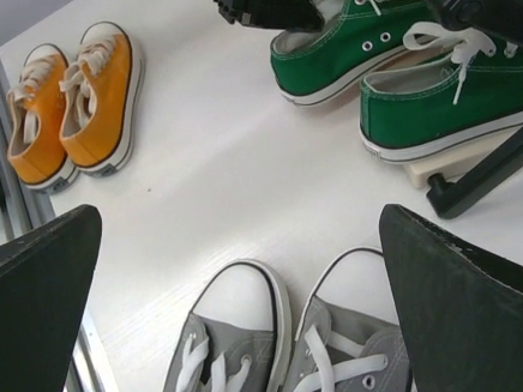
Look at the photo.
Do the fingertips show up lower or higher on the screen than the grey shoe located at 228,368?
higher
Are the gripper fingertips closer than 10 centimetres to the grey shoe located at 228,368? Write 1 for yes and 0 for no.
0
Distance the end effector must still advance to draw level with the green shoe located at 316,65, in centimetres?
25.0 centimetres
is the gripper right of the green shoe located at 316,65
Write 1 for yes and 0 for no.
0
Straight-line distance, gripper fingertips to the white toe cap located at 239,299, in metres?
0.224 metres
